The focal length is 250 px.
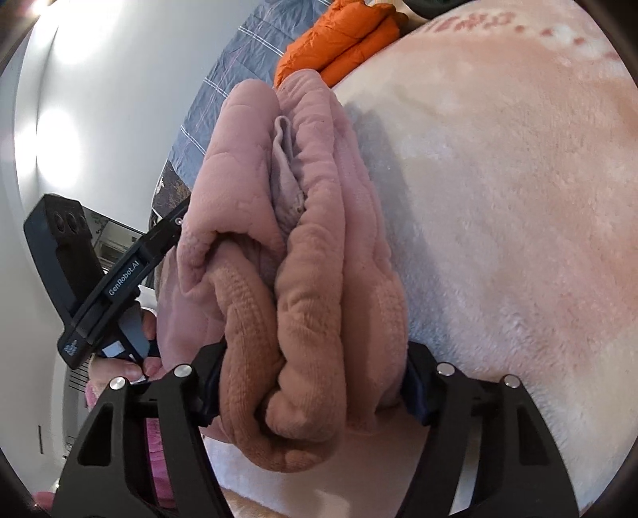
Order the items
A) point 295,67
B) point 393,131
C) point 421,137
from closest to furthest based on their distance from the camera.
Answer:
1. point 421,137
2. point 393,131
3. point 295,67

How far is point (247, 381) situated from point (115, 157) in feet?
6.31

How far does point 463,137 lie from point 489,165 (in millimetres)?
25

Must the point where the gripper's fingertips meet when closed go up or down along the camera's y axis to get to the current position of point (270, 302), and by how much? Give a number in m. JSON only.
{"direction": "up", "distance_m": 0.023}

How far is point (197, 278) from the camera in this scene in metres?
0.09

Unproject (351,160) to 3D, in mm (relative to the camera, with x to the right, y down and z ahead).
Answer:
(17, -49, 112)

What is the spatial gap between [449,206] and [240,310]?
94mm

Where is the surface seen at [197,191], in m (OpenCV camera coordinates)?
(-0.046, -0.027, 0.085)

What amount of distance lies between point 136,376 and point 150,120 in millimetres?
1529

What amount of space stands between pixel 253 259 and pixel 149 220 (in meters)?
1.90

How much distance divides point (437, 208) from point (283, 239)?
6.9 centimetres

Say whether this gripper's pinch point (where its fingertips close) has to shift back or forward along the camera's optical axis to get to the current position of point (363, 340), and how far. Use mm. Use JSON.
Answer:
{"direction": "back", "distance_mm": 50}

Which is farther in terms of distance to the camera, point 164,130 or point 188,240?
point 164,130

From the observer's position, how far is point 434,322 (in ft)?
0.28

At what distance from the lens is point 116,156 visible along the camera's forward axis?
117.5 centimetres

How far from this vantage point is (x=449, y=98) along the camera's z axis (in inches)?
4.25

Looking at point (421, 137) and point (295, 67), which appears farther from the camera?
point (295, 67)

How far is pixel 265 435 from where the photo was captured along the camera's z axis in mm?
71

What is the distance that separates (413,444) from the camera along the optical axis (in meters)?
0.07

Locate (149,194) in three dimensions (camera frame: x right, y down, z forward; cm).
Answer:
(-122.5, -48.8, 146.4)

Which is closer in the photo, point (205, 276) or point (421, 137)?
point (205, 276)

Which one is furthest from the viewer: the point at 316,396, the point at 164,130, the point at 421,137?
the point at 164,130

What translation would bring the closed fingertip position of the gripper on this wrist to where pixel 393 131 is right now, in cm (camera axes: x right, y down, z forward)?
(5.0, -12.3, 1.4)

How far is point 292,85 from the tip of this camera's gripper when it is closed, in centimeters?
15.6

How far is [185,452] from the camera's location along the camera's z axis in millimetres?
40

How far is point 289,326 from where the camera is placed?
0.246ft

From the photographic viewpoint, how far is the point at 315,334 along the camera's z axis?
7.3 cm
